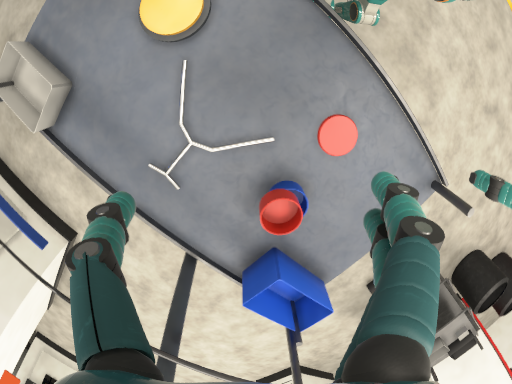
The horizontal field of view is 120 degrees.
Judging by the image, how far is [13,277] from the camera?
0.968 metres

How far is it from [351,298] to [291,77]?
2.204m

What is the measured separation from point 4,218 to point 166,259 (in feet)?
4.466

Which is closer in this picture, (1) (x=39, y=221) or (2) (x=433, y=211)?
(1) (x=39, y=221)

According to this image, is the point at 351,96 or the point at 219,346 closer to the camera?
the point at 351,96

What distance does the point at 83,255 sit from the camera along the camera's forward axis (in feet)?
0.229

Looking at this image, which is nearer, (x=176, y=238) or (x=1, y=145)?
(x=176, y=238)

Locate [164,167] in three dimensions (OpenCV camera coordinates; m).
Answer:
(-0.236, -0.063, 0.600)

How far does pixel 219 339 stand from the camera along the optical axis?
7.592 ft

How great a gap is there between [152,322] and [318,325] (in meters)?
1.756

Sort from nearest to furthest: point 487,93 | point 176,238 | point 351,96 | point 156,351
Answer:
point 156,351
point 351,96
point 176,238
point 487,93

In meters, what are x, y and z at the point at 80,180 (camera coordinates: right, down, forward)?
(-1.267, -0.083, 1.451)

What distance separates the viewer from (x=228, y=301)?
6.592ft

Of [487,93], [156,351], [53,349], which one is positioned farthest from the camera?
[53,349]

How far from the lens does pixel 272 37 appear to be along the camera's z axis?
1.553 ft

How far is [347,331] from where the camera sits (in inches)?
93.82

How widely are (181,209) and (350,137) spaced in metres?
0.488

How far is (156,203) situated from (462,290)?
3.073m

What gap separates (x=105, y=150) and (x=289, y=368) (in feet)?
11.237

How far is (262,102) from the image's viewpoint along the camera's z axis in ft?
1.773

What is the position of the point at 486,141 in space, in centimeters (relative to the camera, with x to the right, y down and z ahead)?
(200.0, -43.8, 142.0)

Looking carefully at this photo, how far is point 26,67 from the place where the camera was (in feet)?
1.402

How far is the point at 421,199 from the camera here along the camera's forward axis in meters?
0.677
